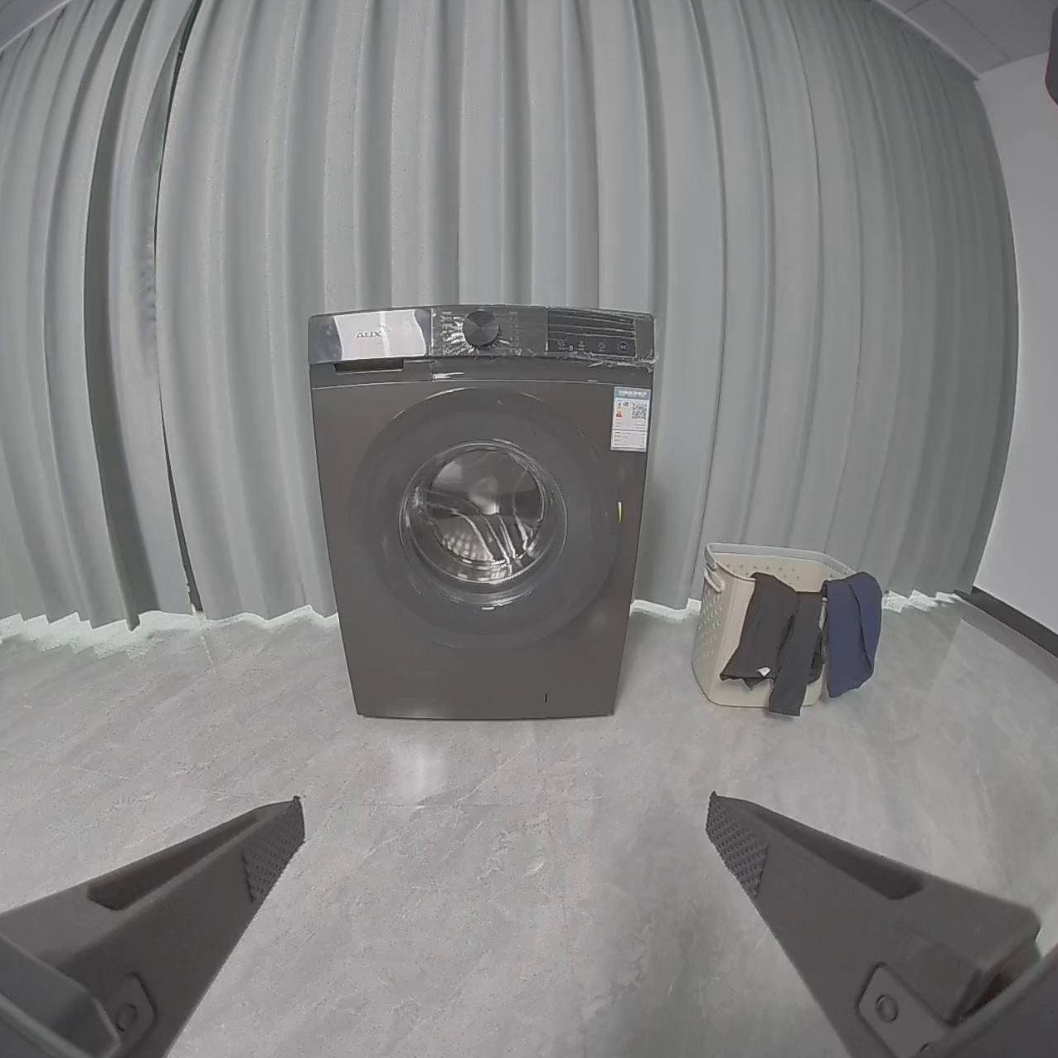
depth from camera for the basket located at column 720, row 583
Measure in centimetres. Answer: It's 92.7 centimetres away.
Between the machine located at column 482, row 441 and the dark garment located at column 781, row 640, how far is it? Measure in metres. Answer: 0.730 metres
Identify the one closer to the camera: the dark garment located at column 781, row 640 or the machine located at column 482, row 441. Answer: Closer: the machine
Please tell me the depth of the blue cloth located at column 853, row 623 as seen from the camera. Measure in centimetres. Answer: The blue cloth located at column 853, row 623 sits about 79.1 centimetres away.
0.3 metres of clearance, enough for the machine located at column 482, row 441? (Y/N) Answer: N.
